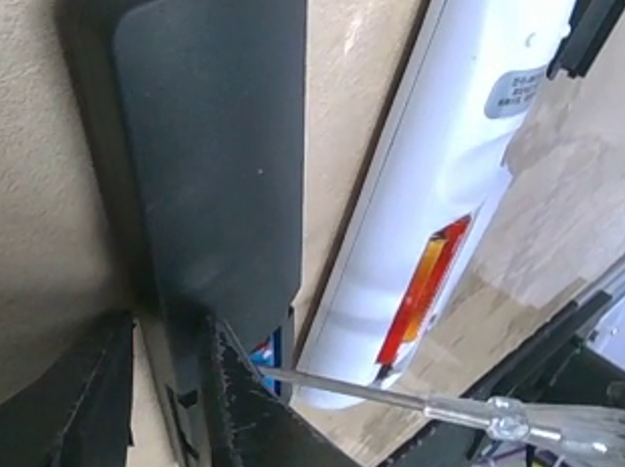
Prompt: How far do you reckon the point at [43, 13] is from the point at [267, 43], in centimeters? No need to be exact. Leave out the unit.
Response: 3

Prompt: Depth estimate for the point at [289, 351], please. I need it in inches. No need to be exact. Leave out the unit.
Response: 8

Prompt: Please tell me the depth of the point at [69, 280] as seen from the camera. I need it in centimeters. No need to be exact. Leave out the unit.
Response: 13

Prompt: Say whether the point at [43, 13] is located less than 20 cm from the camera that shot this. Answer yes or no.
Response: yes

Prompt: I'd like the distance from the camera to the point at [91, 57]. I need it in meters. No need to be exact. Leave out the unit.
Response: 0.09

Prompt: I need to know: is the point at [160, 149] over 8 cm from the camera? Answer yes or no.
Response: yes

